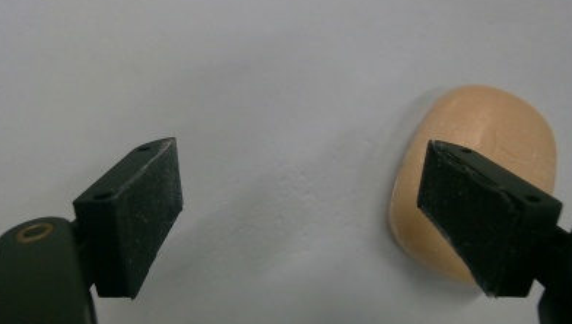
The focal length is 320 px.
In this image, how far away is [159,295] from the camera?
12.2 centimetres

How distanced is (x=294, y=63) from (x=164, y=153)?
102 millimetres

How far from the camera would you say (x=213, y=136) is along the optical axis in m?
0.15

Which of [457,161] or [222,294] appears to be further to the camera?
[222,294]

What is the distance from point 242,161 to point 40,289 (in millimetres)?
100

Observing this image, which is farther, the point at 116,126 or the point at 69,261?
the point at 116,126

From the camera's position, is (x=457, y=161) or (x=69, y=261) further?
(x=457, y=161)

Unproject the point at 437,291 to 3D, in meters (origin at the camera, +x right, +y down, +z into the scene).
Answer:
(0.063, 0.054, 0.132)

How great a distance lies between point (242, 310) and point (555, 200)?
105 mm

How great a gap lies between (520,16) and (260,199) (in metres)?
0.20

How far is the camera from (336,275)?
0.13 metres

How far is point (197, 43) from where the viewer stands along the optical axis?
17.1 cm

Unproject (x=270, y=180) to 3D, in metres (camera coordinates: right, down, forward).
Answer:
(-0.007, 0.008, 0.145)

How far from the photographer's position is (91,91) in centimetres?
15.4

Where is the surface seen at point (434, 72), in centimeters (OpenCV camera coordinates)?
(8.2, -5.0, 17.7)

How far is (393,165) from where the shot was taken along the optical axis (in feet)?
0.50

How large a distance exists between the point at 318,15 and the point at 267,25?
0.03 m

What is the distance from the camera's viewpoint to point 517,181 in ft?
0.25

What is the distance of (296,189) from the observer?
144 mm

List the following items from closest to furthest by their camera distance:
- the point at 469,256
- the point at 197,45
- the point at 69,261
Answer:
the point at 69,261
the point at 469,256
the point at 197,45

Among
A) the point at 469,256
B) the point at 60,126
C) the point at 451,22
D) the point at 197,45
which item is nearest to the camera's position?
the point at 469,256

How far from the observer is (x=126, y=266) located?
0.232 ft

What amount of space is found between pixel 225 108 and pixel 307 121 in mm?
41
